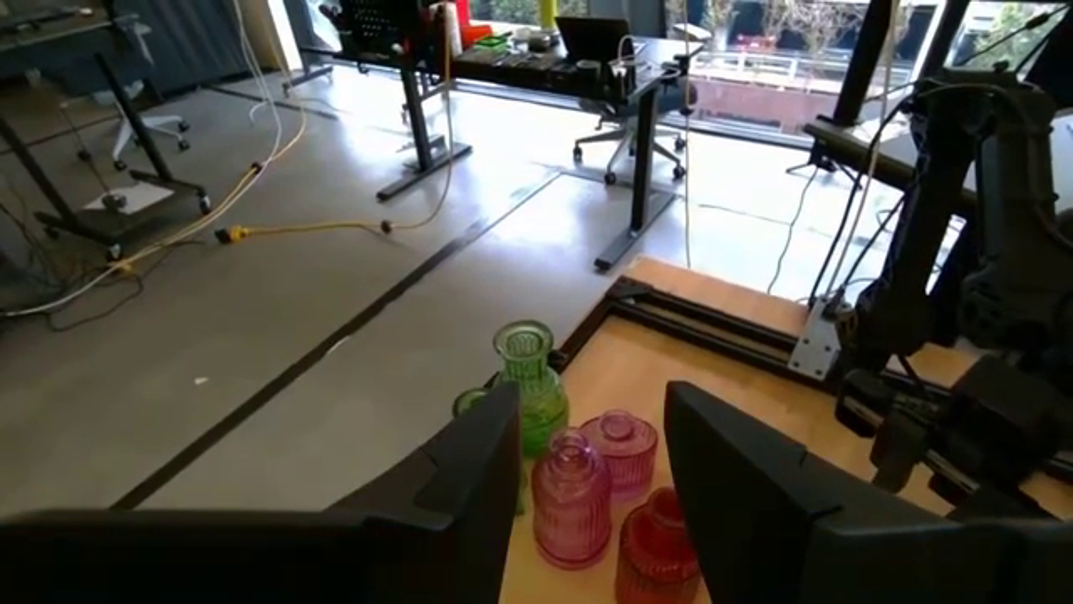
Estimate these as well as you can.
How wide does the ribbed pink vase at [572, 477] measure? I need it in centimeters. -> About 5.6 cm
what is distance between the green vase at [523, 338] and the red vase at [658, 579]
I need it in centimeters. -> About 20.3 cm
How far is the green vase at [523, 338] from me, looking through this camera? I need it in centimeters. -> About 45.0 cm
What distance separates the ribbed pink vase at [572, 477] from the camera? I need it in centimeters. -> About 38.4 cm
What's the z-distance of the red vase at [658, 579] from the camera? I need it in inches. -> About 14.1 in
